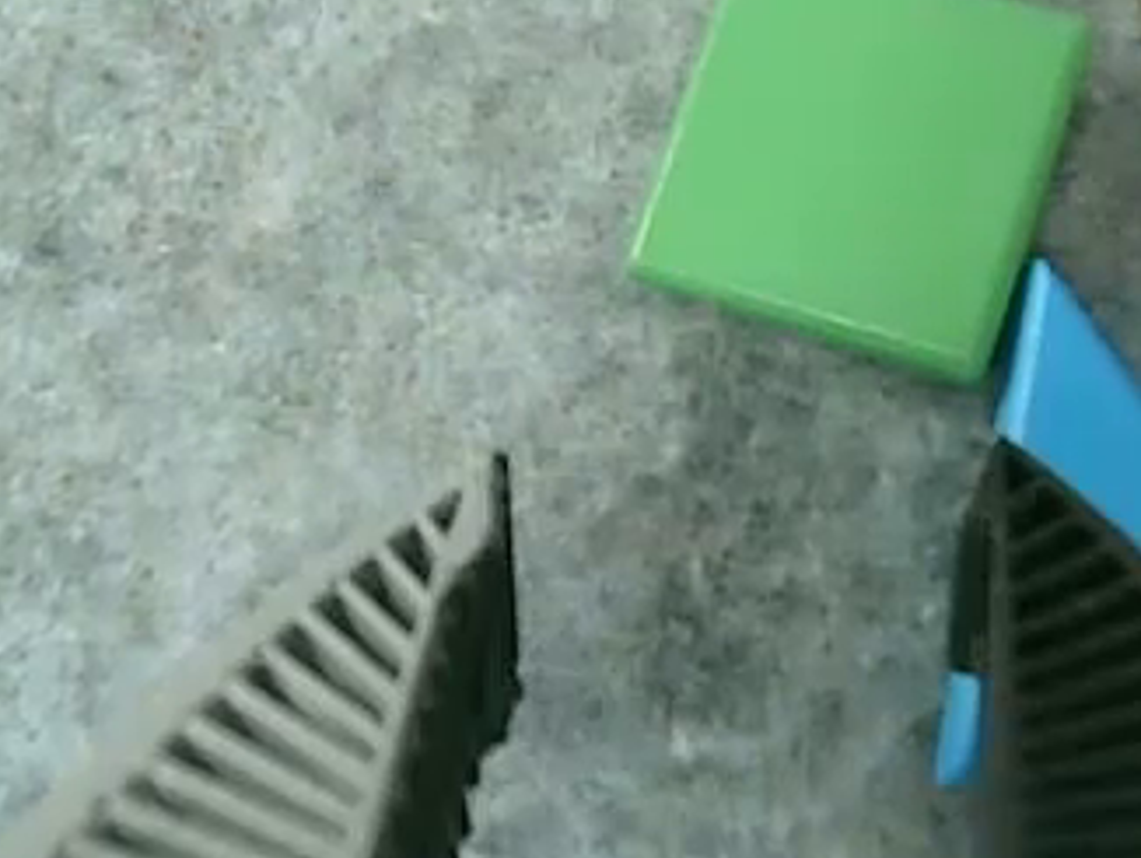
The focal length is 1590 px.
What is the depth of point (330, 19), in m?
0.152
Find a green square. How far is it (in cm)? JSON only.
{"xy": [862, 155], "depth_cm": 13.6}
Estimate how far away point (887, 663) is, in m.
0.136
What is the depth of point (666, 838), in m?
0.135
